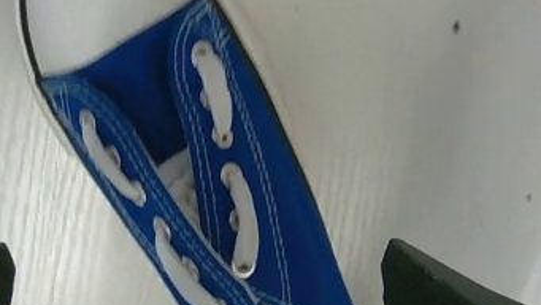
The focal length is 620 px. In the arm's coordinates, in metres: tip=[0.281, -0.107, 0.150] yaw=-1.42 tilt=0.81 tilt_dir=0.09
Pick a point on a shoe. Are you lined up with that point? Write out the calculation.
Shoe: pixel (146, 78)
Going straight down, the gripper lands at: (184, 218)
Gap right in the picture ≈ -0.014 m
Gap up in the picture ≈ 0.050 m
Picture right, in the arm's axes = (cos(yaw), sin(yaw)) = (cos(-1.42), sin(-1.42)) = (0.150, -0.989)
Picture up, in the arm's axes = (-sin(yaw), cos(yaw)) = (0.989, 0.150)
Move = gap right × picture right + gap up × picture up = -0.014 × (0.150, -0.989) + 0.050 × (0.989, 0.150) = (0.047, 0.021) m
New position = tip + move = (0.281, -0.107) + (0.047, 0.021) = (0.328, -0.086) m
Length of the move = √(0.047² + 0.021²) = 0.051 m
Lined up (within 0.02 m)? 0.051 ≥ 0.02, so no
